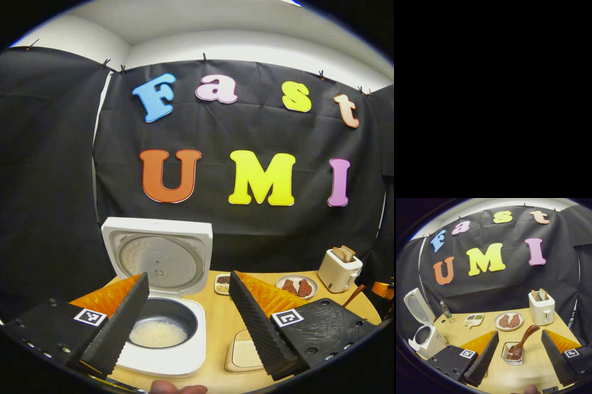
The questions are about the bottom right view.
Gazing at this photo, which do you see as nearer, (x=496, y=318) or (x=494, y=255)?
(x=496, y=318)

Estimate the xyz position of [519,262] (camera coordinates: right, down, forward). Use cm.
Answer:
(21.2, -34.4, 71.1)

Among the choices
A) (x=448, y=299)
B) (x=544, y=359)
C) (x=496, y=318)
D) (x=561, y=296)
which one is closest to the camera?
(x=544, y=359)

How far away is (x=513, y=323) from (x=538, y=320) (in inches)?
6.34

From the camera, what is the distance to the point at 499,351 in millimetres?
344

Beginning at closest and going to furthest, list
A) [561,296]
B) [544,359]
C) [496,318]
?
[544,359]
[496,318]
[561,296]

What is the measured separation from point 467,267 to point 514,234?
0.579 meters

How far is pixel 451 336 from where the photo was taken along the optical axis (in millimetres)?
527

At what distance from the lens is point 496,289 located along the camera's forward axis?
2.703ft

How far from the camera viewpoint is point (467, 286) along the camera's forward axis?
856 mm

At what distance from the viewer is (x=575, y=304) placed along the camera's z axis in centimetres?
68.8

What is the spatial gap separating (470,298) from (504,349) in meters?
0.666

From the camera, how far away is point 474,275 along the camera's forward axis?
0.819m

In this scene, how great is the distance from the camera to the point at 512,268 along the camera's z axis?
2.438ft

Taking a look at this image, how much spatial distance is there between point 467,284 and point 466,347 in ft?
2.698

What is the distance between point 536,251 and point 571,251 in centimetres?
40.6

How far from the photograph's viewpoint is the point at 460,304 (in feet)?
3.030

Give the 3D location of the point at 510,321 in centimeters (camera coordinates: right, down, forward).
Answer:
(10.0, 19.4, 56.2)

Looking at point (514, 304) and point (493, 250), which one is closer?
point (493, 250)

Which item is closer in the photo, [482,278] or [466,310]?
[482,278]

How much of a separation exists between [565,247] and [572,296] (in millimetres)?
622

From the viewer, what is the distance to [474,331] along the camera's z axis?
54.8 cm

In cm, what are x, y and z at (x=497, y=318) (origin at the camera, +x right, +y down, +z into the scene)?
(1.9, 18.5, 61.3)
